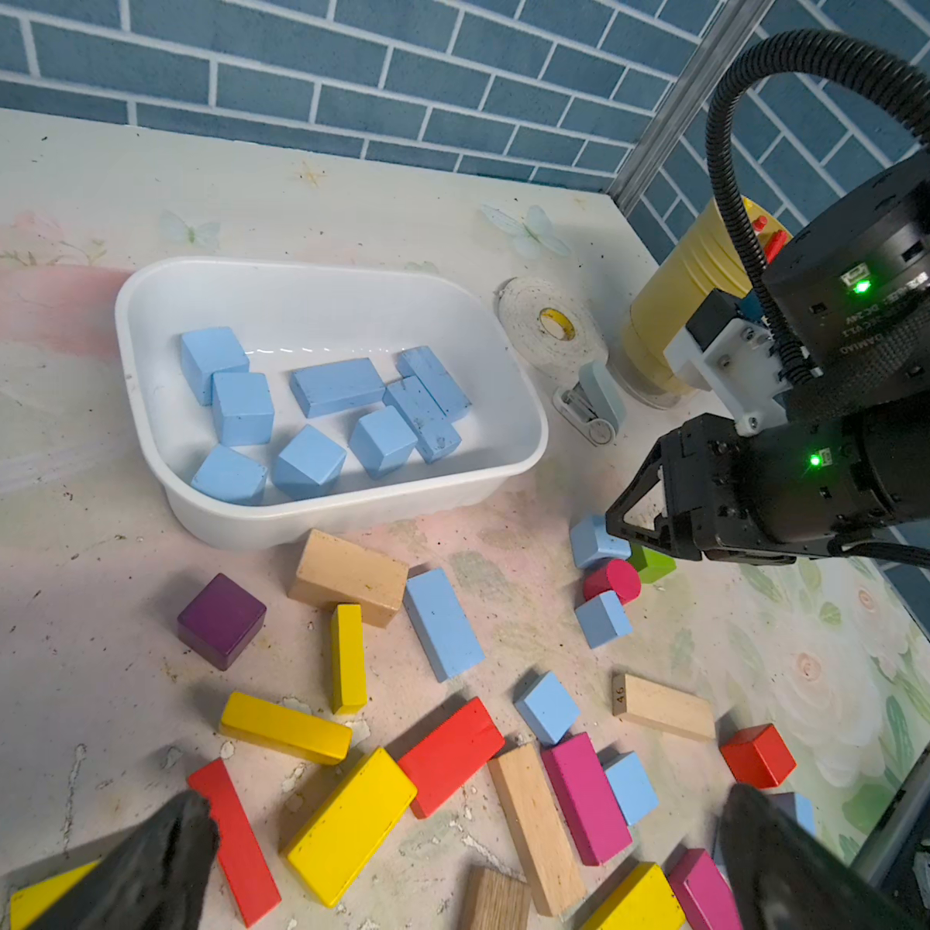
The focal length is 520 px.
lateral and vertical TCP move to the blue cube at (214, 353) ... Left: 5.9 inches / up: 0.7 inches.
end effector approach offset of the blue cube at (214, 353) ... 10.0 inches.
gripper tip distance to the blue brick at (442, 625) ... 8.6 inches.
the white tub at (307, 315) side-to-side offset from the fingertips ... Left: 4.2 inches.
Image-frame vertical shift to point the jaws at the white tub ... Up.
the white tub depth (from camera) ... 14.0 inches.
